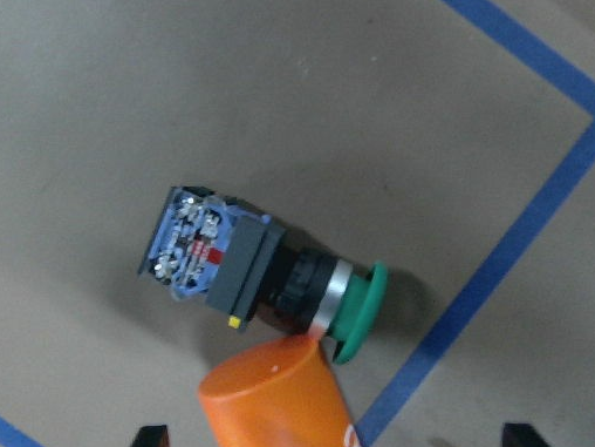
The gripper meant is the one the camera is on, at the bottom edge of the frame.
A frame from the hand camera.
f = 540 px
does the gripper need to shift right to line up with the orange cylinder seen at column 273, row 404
No.

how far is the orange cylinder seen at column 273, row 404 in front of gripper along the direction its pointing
Around 9mm to go.

